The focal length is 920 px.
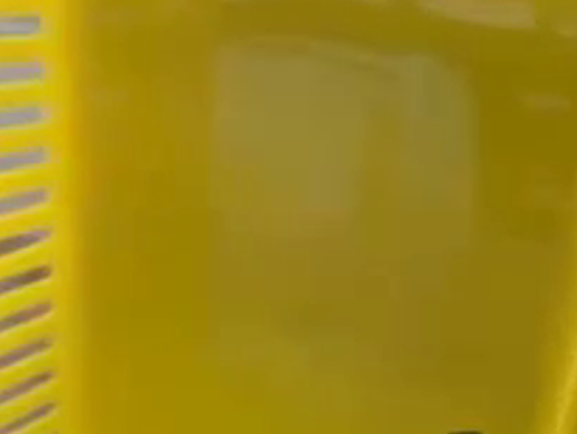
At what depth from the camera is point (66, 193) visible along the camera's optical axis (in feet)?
0.567

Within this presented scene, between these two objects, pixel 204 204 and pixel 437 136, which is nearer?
pixel 437 136

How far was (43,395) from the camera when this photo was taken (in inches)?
7.05

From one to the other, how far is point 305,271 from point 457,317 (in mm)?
27

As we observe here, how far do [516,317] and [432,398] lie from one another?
0.022 metres

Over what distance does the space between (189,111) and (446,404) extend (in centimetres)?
6.4

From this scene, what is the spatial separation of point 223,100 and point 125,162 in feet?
0.075

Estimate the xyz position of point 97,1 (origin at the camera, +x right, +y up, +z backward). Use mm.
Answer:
(-29, 34, -162)

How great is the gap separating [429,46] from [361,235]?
0.107ft

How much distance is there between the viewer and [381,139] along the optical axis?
145 millimetres

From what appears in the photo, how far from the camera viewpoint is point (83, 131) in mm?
170

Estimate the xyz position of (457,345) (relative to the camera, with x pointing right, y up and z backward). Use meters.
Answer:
(0.028, -0.021, -0.148)

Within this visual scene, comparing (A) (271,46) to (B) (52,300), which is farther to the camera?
(B) (52,300)

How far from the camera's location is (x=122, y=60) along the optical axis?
6.41 inches

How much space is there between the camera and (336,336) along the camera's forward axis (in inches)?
6.23

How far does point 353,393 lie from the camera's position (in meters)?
0.160

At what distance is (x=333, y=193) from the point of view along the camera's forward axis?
0.497ft

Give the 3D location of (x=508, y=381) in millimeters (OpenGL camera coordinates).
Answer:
(36, -27, -145)

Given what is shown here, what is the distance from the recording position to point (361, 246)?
15.1 cm

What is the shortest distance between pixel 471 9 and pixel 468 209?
0.030m

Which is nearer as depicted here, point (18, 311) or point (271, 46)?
point (271, 46)
